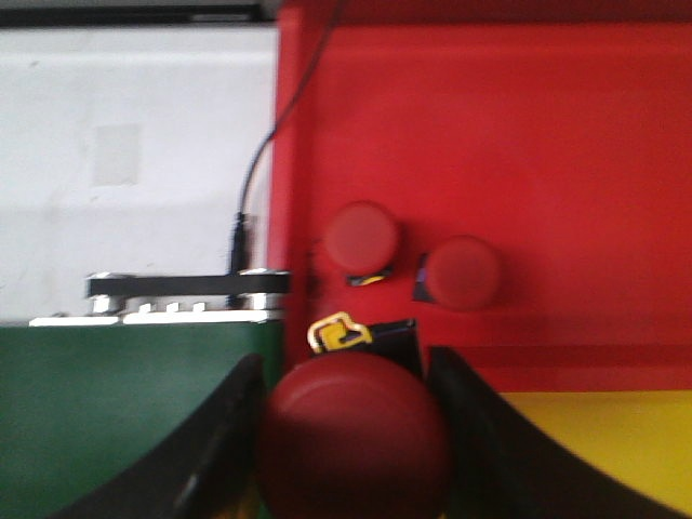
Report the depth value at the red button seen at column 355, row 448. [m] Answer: 0.091 m
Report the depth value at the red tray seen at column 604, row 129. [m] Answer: 0.345 m
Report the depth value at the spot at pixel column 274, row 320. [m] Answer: 0.269 m
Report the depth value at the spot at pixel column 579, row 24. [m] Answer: 0.354 m
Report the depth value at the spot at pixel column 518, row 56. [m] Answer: 0.354 m
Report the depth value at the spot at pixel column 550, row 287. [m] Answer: 0.331 m
